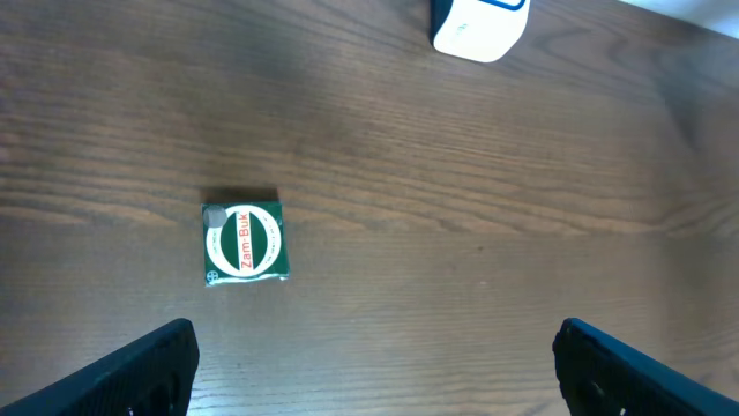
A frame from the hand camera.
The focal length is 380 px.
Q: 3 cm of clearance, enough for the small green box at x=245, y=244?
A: No.
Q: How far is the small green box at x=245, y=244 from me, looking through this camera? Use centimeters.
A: 29.3 cm.
